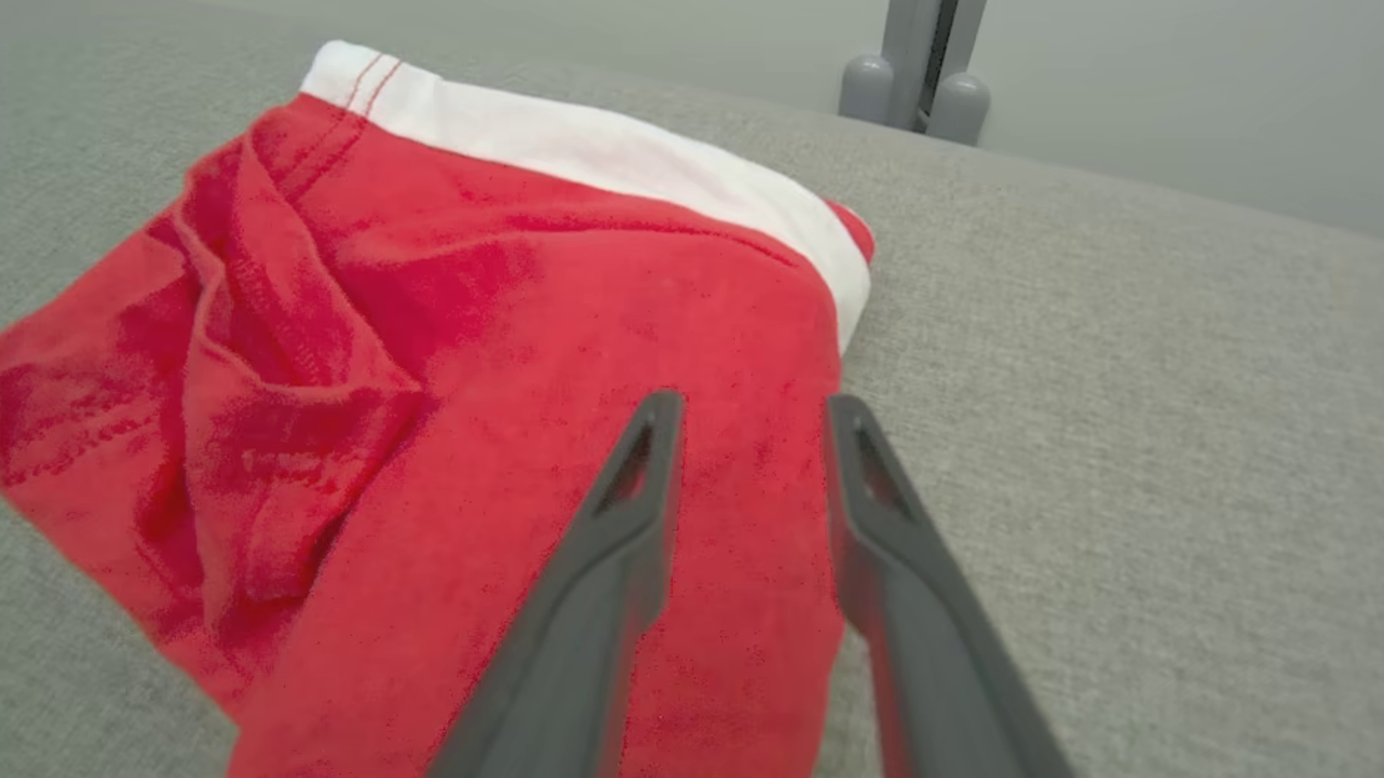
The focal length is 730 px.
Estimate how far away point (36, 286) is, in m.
0.201
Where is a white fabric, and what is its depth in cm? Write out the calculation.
Location: (577, 142)
Endpoints: (354, 44), (869, 287)
Span in pixels = sqrt((869 - 354)**2 + (287 - 44)**2) = 569 px
Physical span ~ 15.2 cm
Distance = focal length * physical span / span in pixels = 730 * 15.2 / 569 = 19.5 cm
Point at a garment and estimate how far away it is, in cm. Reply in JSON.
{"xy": [294, 423], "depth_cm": 11.8}
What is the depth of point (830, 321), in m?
0.157
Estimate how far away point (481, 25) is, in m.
0.626
